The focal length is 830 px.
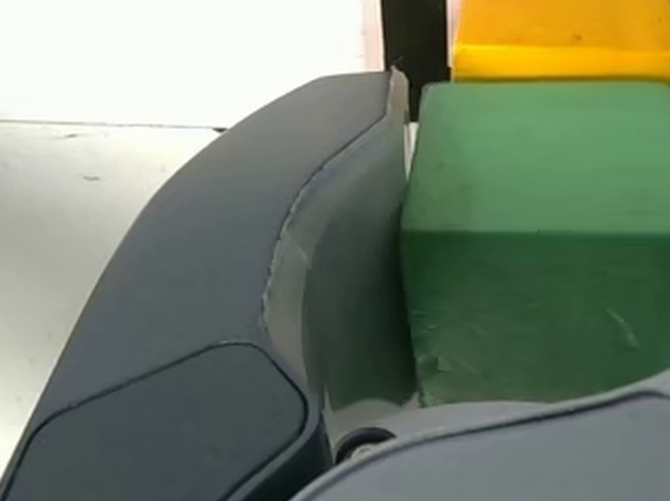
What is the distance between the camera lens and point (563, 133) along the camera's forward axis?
120mm

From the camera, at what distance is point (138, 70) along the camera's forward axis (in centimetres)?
24.8

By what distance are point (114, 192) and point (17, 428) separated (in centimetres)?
14.9

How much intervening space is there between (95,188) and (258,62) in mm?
79

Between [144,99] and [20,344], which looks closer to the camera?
[144,99]

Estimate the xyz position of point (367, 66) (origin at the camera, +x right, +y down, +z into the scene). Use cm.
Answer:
(0.9, -5.3, 23.2)

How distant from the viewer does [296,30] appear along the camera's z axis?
0.229 m

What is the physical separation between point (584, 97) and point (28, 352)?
0.908 ft

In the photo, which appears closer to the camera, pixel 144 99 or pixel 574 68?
pixel 574 68

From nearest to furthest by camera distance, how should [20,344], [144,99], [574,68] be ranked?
[574,68]
[144,99]
[20,344]

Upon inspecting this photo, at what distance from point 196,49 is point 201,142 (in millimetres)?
32

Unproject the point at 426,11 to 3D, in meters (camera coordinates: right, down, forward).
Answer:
(0.025, -0.065, 0.218)

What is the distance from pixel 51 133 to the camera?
0.887 feet

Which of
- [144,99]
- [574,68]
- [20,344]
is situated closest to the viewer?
[574,68]

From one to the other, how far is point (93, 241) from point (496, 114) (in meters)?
0.203

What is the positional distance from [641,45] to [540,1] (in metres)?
0.024

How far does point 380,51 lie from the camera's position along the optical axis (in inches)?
8.98

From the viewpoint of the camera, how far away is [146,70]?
0.247m

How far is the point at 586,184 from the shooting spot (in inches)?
4.36

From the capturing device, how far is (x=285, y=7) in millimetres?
226

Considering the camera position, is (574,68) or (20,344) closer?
(574,68)

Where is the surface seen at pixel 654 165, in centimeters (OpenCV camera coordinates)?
(4.5, -1.2, 11.1)

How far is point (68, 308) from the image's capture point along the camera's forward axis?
1.055 ft
